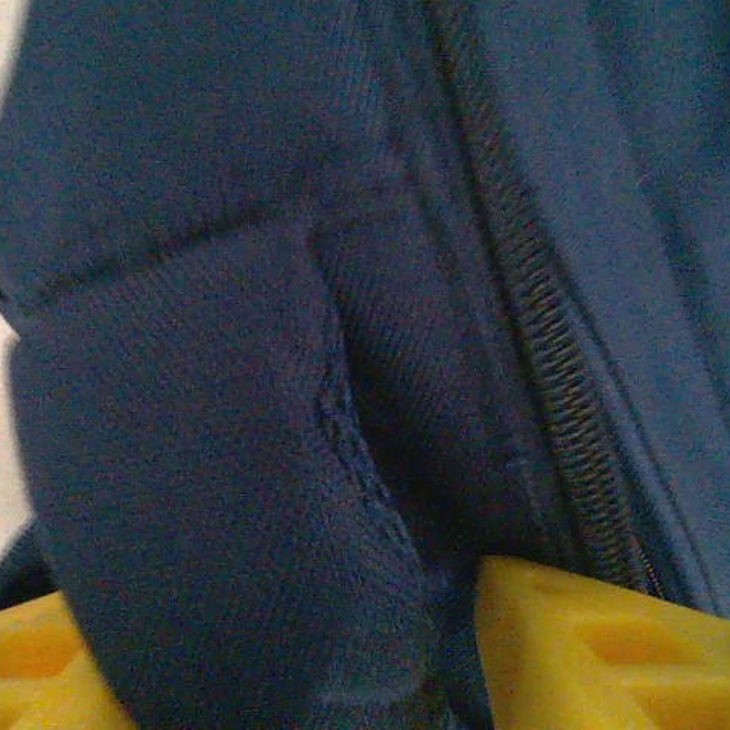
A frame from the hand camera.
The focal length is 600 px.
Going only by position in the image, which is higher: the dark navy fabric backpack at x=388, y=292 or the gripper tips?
the dark navy fabric backpack at x=388, y=292

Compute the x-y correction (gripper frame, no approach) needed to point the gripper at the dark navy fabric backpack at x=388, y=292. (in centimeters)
0.7 to the right, then 4.5 up

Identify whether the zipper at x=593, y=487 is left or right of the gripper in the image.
right

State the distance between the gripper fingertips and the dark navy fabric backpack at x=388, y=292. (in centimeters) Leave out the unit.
4.6

